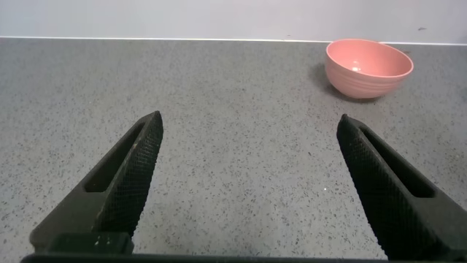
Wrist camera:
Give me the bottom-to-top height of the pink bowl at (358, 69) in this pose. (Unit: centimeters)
around 7.1 cm

